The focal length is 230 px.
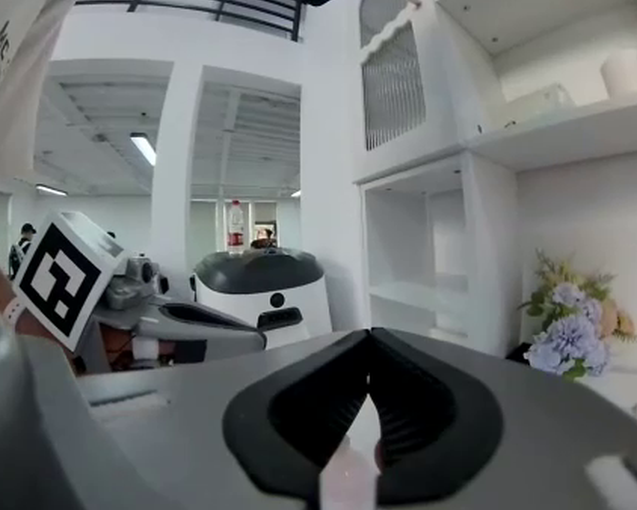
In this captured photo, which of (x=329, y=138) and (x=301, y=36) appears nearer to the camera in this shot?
(x=329, y=138)

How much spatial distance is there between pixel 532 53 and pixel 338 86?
1.081m

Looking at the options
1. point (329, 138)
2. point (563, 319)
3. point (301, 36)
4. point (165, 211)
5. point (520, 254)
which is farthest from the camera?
point (301, 36)

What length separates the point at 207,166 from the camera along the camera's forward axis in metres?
3.997

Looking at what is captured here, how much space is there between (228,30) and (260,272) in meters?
2.126

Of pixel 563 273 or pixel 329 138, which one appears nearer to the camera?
pixel 563 273

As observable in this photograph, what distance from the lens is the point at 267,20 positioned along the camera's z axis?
1.705 metres

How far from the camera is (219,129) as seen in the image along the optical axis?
2.829 meters

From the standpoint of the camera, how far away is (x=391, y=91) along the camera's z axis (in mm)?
392

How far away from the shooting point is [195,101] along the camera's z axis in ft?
4.878

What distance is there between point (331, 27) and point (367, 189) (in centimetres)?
158.3

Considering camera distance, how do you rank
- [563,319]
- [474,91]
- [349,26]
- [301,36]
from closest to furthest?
[563,319]
[474,91]
[349,26]
[301,36]

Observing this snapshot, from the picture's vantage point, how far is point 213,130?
2.842 metres

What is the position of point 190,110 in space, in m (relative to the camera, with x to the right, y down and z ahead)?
(-1.023, -1.031, 1.488)

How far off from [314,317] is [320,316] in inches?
1.39

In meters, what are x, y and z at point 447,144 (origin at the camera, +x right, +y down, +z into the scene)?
(0.202, -0.177, 0.296)

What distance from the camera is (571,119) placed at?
13.6 centimetres

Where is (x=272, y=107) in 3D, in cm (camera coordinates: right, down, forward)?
(-62.1, -170.5, 241.5)

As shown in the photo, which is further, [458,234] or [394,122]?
[458,234]

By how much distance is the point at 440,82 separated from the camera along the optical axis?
0.921ft

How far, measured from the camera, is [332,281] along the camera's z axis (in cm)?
136.4

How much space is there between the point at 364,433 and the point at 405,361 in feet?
1.658

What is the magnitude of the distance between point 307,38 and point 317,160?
1.370 meters
